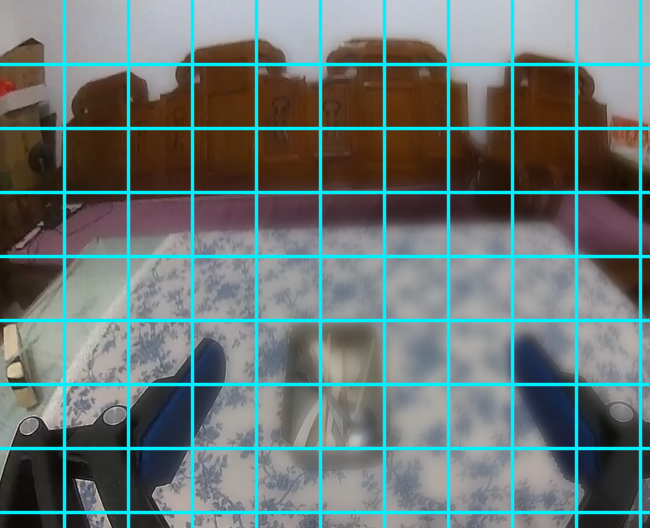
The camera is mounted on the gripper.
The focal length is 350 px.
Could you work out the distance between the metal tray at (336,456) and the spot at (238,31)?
1.61 meters
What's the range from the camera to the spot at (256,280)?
0.71 meters
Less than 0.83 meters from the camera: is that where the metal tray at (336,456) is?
yes
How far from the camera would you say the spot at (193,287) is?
0.70 meters
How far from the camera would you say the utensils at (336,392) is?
0.44 meters
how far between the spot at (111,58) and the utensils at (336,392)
1.89 meters
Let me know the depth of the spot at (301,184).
1.49 meters
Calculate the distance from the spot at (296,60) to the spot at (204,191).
0.71 meters
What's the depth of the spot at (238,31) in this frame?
1.30 meters
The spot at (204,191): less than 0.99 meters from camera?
no
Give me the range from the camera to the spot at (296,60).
1.36 meters
